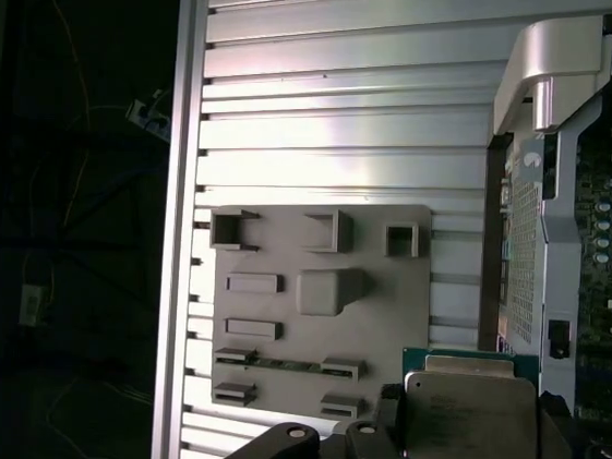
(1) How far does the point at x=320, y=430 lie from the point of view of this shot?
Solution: about 15.8 inches
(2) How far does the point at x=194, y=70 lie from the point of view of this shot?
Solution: about 18.8 inches
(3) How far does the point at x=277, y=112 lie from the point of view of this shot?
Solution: about 17.7 inches
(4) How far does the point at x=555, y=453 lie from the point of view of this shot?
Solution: about 4.7 inches
